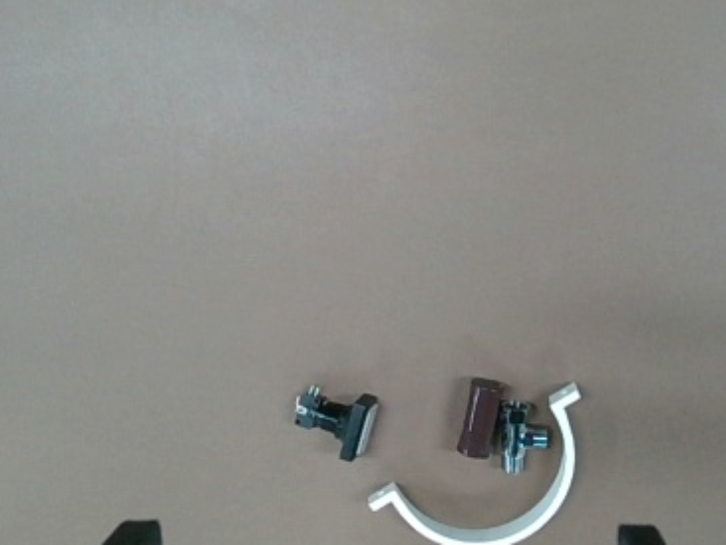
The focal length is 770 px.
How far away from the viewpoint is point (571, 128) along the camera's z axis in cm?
60.3

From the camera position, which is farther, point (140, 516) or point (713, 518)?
point (140, 516)

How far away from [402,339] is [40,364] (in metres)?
0.309

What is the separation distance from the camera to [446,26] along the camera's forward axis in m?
0.604

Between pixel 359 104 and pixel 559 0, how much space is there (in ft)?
0.582

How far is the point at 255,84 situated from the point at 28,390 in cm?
32.5

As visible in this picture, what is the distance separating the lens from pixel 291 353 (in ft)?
2.147

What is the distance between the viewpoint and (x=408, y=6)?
60.5cm

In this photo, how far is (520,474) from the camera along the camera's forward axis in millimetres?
646

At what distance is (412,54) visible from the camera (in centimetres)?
61.0

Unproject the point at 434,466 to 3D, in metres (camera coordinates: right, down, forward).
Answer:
(0.062, 0.165, 0.654)

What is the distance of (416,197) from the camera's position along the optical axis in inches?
24.60

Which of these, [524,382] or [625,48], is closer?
[625,48]

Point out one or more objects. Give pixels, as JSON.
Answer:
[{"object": "white C-shaped ring", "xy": [482, 540]}]

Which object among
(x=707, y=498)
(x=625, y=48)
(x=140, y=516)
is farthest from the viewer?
(x=140, y=516)

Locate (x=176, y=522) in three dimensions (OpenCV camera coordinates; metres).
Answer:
(-0.161, 0.217, 0.687)

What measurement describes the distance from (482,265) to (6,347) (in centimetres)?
40.8

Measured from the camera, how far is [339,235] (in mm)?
636
